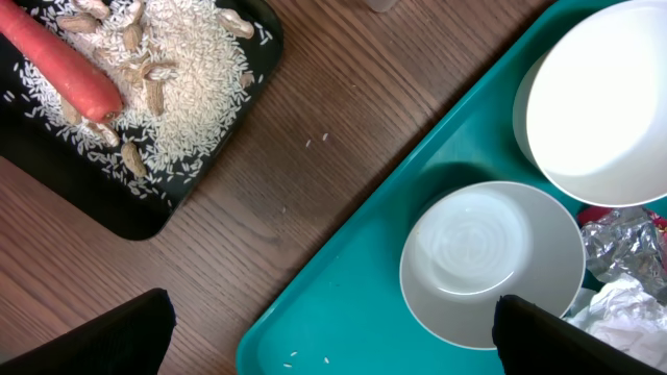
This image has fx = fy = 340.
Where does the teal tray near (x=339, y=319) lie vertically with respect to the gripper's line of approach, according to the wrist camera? Move 154 mm down.
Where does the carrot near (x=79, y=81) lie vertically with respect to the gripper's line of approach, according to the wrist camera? Move 37 mm up.
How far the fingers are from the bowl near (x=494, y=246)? 209 mm from the fingertips.
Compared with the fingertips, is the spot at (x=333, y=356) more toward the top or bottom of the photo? The spot at (x=333, y=356) is closer to the bottom edge than the fingertips.
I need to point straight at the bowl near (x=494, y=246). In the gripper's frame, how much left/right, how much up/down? Move 125 mm right and 84 mm down.
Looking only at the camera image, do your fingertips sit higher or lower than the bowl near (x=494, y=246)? In the camera image, the fingertips appear lower than the bowl near (x=494, y=246).
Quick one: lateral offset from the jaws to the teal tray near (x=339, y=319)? Should be 4 mm right.
